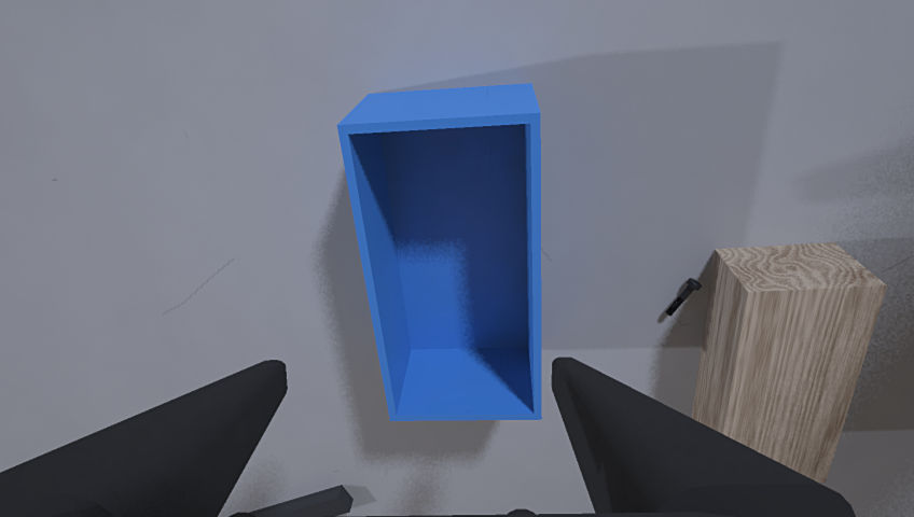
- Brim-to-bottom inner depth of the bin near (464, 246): 1.6 inches
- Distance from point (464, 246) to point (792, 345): 4.9 inches
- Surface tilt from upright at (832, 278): 0°
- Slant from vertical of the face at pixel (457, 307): 90°
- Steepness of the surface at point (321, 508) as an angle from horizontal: 1°
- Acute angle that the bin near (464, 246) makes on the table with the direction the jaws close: 86°
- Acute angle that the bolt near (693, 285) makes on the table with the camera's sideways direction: 63°
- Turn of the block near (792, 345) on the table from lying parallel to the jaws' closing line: 84°
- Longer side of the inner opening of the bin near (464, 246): 4.3 inches
